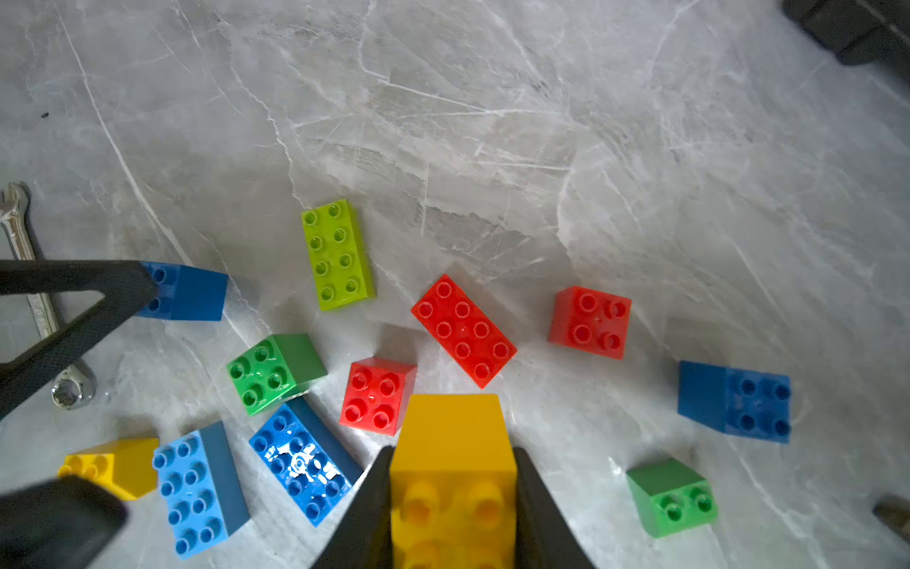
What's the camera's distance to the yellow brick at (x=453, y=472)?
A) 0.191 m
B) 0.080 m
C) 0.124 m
B
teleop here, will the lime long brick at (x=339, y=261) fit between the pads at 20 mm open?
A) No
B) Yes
A
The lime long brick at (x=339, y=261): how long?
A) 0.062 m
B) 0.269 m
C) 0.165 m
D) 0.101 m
A
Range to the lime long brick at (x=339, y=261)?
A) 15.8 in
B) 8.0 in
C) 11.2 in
B
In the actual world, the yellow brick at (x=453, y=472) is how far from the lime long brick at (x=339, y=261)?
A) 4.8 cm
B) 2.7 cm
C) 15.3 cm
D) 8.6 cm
C
